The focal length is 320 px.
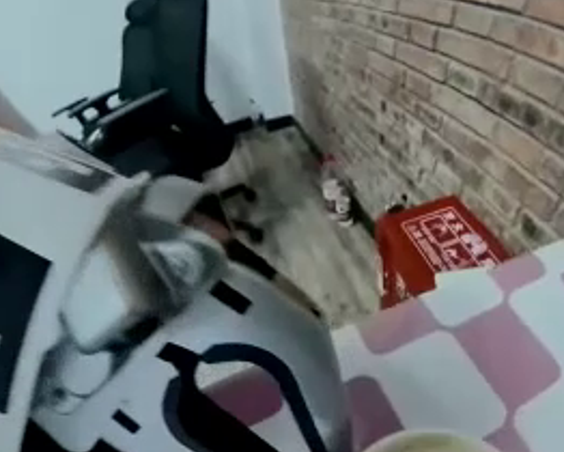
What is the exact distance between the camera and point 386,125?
1.053 metres

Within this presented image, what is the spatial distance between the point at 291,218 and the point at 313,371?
5.636 feet

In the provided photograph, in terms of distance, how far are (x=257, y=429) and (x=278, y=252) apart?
4.733ft

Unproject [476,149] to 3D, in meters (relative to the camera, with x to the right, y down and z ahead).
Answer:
(0.388, -0.184, 0.617)

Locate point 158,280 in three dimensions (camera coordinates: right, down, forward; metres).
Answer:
(-0.038, 0.015, 0.102)

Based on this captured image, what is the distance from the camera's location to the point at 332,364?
0.414 feet

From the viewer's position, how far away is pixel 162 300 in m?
0.101

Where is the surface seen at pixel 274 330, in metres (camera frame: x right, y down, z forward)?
(-0.004, 0.039, 0.122)

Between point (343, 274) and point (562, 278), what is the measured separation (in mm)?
1217

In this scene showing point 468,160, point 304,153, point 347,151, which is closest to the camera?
point 468,160

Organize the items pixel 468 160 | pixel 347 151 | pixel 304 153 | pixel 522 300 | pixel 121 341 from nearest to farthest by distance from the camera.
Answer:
pixel 121 341
pixel 522 300
pixel 468 160
pixel 347 151
pixel 304 153

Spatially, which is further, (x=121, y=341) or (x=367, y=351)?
(x=367, y=351)

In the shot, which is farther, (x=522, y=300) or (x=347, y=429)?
(x=522, y=300)

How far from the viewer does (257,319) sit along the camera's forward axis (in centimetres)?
12.2

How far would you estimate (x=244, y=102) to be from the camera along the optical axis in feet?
8.568

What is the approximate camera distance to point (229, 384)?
253mm

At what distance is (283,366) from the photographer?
125 mm

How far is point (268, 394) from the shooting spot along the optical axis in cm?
23.6

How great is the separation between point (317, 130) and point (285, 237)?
2.341 ft

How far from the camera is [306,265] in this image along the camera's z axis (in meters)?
1.542

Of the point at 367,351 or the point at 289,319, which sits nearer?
the point at 289,319

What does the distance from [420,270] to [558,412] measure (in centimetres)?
45.6

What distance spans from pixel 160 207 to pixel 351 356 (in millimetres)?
186
